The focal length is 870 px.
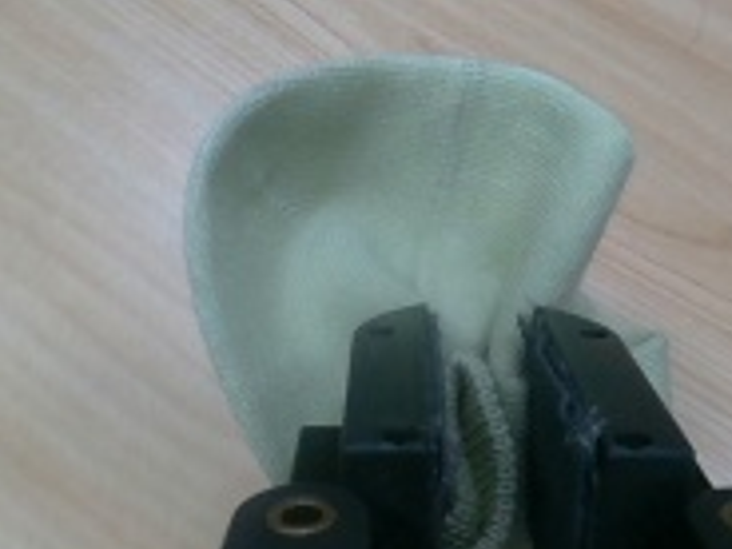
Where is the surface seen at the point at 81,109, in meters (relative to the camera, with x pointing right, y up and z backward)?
(-0.072, 0.041, -0.225)

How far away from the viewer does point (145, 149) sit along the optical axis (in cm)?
21.9

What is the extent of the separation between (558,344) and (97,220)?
143 mm

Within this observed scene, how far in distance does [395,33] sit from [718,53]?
90 millimetres

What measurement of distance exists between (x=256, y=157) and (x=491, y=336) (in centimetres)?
4.3

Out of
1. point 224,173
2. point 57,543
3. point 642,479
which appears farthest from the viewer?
point 57,543

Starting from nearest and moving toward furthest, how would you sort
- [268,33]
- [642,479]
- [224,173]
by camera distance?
[642,479] < [224,173] < [268,33]

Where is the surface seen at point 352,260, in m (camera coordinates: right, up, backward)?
(-0.002, 0.002, -0.136)

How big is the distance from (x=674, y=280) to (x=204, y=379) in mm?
114

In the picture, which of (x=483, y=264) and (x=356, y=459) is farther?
(x=483, y=264)

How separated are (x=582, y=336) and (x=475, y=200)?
0.147 feet

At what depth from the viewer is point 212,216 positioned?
0.126m

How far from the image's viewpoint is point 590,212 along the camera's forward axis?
0.131 metres

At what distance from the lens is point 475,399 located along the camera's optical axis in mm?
113

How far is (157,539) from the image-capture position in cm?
17.5

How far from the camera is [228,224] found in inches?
5.06

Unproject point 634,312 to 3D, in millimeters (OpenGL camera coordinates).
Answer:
(64, -9, -204)

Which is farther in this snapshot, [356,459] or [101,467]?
[101,467]

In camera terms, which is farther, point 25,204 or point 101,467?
point 25,204

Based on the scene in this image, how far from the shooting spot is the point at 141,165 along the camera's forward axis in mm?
217

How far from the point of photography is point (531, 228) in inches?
5.35

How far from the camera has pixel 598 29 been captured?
9.65 inches

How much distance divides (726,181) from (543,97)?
113 millimetres
